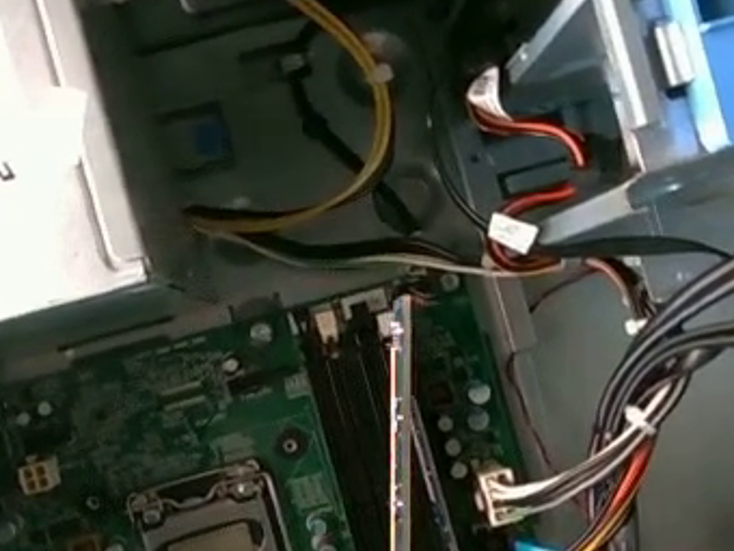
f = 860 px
<question>Measured from the camera, is the point at <137, 271> farther than the point at <128, 396>? (yes/no)</question>
<answer>No.</answer>
<question>Quick one: depth of the point at <298, 485>?</question>
<answer>Approximately 0.315 m.</answer>
<question>Distance from the point at <18, 355> to the point at <173, 152>?</question>
<answer>Approximately 0.095 m.</answer>
<question>Distance of the point at <93, 511> from the lens?</question>
<answer>Approximately 0.308 m.</answer>
<question>What distance is the point at <173, 152> from the camera at?</question>
<answer>Approximately 0.328 m.</answer>
